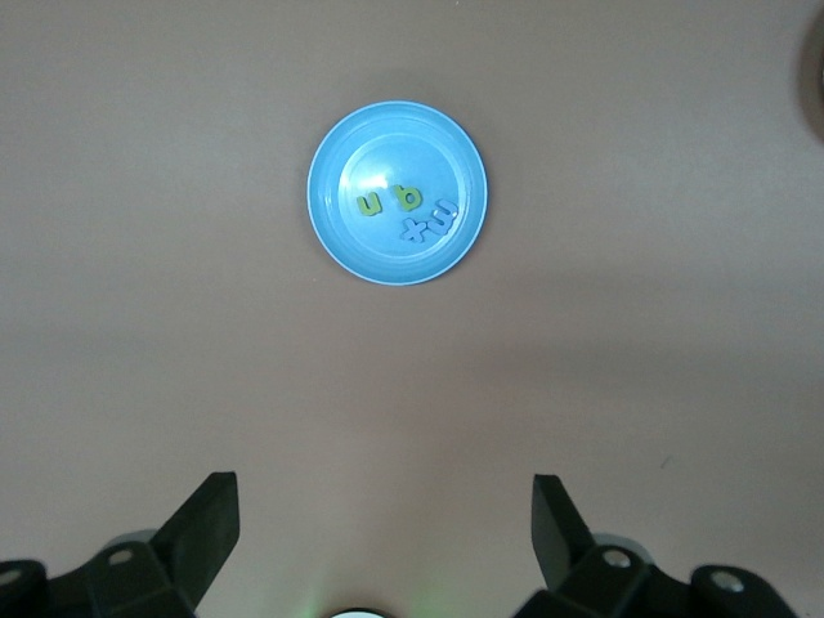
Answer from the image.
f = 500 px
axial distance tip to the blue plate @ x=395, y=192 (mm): 418
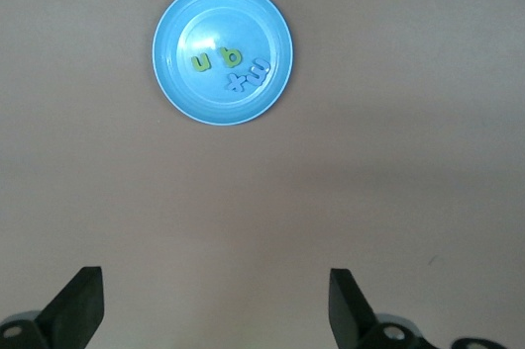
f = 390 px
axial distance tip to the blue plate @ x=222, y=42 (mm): 409
